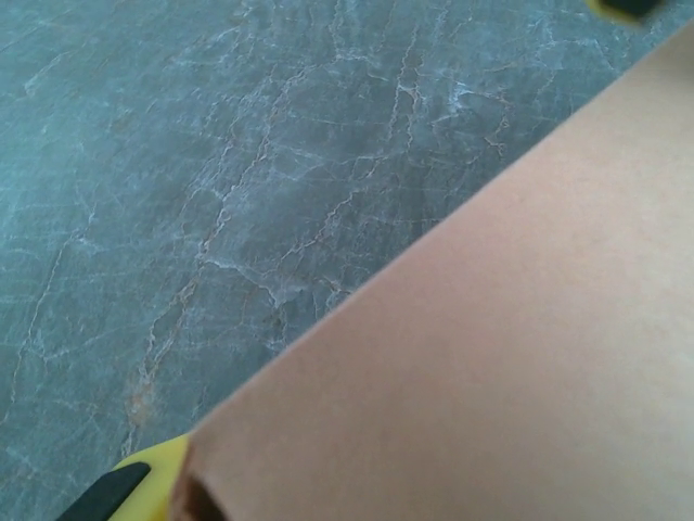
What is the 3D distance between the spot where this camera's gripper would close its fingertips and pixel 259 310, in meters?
0.087

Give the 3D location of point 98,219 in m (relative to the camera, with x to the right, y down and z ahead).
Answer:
(-0.114, -0.019, 0.198)

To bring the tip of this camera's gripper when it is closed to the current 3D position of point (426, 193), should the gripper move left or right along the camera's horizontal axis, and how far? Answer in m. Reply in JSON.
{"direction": "right", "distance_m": 0.038}

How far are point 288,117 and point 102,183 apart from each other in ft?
0.325

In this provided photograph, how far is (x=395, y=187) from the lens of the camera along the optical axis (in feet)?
0.656

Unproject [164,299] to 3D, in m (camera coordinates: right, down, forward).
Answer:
(-0.074, 0.016, 0.177)

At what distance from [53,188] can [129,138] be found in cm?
4.4

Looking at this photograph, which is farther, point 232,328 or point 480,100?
point 480,100

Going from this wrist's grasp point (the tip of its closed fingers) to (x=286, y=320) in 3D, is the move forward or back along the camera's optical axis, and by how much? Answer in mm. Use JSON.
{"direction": "forward", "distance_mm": 76}

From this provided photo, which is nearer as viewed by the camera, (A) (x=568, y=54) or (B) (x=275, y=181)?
(B) (x=275, y=181)

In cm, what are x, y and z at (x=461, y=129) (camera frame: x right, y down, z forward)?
(6.1, -6.7, 21.6)

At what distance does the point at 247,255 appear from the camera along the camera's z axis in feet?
0.607

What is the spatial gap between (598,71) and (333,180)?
0.535ft

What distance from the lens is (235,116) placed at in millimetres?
228

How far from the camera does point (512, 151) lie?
20.8 centimetres

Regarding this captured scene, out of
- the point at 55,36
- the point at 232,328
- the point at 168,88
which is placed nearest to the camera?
the point at 232,328

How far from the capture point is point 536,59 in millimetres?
241

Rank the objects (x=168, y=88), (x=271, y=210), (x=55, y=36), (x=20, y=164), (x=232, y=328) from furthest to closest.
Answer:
1. (x=55, y=36)
2. (x=168, y=88)
3. (x=20, y=164)
4. (x=271, y=210)
5. (x=232, y=328)

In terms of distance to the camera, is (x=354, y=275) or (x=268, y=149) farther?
(x=268, y=149)

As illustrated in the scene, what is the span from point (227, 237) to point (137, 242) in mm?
41

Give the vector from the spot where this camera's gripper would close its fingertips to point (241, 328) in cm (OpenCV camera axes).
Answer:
(-4.1, -0.8, 7.5)

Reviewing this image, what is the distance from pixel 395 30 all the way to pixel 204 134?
13.3 cm

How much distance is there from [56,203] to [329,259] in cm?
13.6

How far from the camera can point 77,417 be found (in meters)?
0.155

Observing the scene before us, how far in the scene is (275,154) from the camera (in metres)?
0.213

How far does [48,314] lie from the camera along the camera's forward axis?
0.175 m

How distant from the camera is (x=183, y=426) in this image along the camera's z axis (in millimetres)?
152
